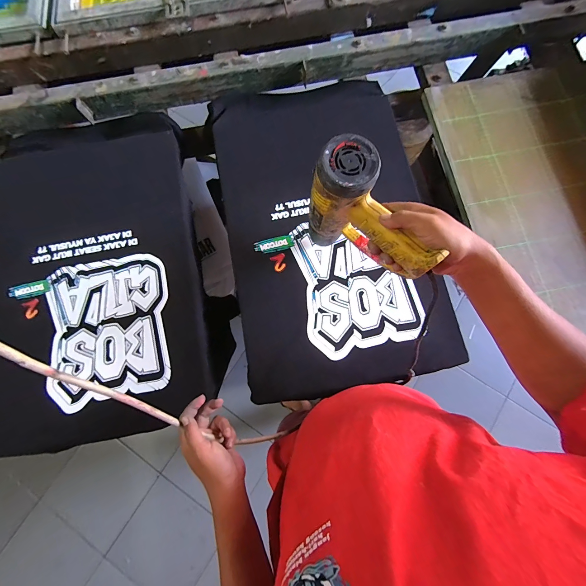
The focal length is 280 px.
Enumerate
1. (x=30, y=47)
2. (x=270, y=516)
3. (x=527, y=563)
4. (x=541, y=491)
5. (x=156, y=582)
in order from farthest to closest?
1. (x=156, y=582)
2. (x=30, y=47)
3. (x=270, y=516)
4. (x=541, y=491)
5. (x=527, y=563)

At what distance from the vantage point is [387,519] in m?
0.220

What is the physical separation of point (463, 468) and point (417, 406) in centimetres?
13.3

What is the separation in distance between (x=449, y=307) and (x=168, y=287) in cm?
53.6

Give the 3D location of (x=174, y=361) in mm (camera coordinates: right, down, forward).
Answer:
(-220, 128, 516)

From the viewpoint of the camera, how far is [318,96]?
658 millimetres

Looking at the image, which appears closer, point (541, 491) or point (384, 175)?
point (541, 491)

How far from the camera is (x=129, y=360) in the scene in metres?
0.515

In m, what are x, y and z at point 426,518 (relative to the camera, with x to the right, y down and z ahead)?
(0.099, 0.168, 0.208)

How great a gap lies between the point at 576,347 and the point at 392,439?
0.729 feet

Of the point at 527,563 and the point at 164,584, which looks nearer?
the point at 527,563

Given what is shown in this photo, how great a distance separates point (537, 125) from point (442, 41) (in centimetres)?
28.7

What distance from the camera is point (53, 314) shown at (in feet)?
1.752

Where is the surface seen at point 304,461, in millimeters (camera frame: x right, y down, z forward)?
(15, 216, 356)

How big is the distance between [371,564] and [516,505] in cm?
11.0

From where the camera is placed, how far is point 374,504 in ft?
0.776

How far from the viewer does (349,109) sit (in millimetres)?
634

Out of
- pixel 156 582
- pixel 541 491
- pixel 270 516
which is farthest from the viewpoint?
pixel 156 582

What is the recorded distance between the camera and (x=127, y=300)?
0.536m

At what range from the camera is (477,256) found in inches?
11.85

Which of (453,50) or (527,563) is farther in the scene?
(453,50)

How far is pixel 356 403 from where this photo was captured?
39.0cm

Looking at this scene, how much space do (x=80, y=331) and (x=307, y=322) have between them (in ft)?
1.405
